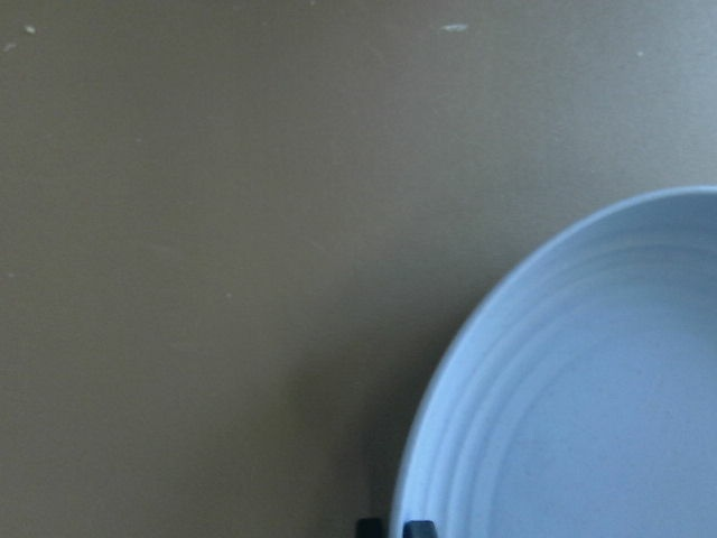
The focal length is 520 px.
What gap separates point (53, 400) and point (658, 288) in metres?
0.20

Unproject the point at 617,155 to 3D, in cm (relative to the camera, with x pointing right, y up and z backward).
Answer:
(9.5, 4.3, -19.2)

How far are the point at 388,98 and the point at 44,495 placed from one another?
0.15 metres

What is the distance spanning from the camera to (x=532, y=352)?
17.5 centimetres

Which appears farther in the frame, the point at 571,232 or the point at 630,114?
the point at 630,114

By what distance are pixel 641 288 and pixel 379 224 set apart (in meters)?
0.10

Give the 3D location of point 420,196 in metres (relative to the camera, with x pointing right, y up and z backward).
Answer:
(0.020, 0.025, -0.172)

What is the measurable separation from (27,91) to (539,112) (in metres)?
0.16

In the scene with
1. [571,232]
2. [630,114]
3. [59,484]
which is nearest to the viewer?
[59,484]

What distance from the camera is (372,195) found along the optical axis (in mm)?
169

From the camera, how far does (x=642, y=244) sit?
0.589 ft

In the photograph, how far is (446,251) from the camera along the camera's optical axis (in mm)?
173

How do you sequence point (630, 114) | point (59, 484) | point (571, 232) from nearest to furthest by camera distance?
point (59, 484)
point (571, 232)
point (630, 114)

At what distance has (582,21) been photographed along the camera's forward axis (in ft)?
0.63

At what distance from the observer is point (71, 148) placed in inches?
5.86

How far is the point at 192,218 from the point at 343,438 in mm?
81

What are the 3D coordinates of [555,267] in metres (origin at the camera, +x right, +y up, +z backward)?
(0.065, 0.002, -0.174)

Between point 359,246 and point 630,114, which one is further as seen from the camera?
point 630,114

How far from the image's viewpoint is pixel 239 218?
158 millimetres

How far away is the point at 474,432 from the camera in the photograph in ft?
0.55

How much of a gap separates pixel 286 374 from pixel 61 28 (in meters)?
0.12

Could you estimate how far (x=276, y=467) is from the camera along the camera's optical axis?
155 mm

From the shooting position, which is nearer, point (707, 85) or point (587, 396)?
point (587, 396)
